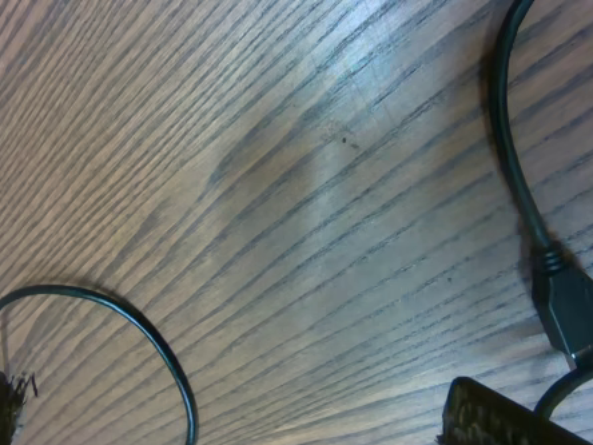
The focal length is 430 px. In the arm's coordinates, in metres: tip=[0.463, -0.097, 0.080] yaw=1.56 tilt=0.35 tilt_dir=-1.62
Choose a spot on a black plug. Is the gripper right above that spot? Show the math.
Black plug: at (565, 294)
Going straight down, the gripper lands at: (313, 246)
Offset right in the picture ≈ 0.081 m
Offset up in the picture ≈ 0.001 m
Picture right, in the arm's axes = (cos(yaw), sin(yaw)) = (cos(1.56), sin(1.56)) = (0.011, 1.000)
Picture up, in the arm's axes = (-sin(yaw), cos(yaw)) = (-1.000, 0.011)
Move = offset right × picture right + offset up × picture up = 0.081 × (0.011, 1.000) + 0.001 × (-1.000, 0.011) = (0.000, 0.081) m
Goal = tip + move = (0.463, -0.097) + (0.000, 0.081) = (0.463, -0.016) m
Length of the move = √(0.000² + 0.081²) = 0.081 m
Lined up (within 0.02 m)? 0.081 ≥ 0.02, so no
